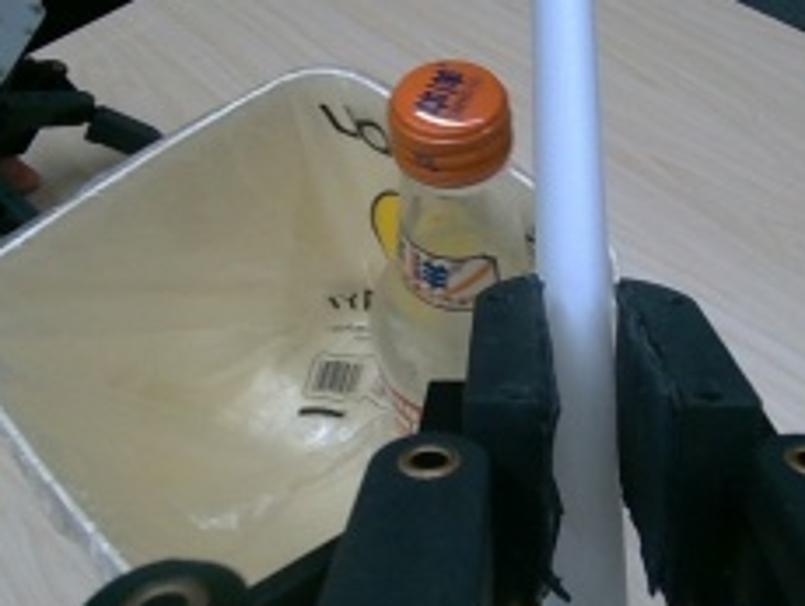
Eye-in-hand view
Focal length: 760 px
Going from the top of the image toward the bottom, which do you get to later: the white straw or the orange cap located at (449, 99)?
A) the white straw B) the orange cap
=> A)
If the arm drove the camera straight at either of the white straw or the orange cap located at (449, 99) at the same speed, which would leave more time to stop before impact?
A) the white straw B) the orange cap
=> B)
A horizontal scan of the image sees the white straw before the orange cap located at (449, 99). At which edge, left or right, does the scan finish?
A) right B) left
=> B)
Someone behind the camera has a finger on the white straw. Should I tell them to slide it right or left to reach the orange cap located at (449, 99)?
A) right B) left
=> B)
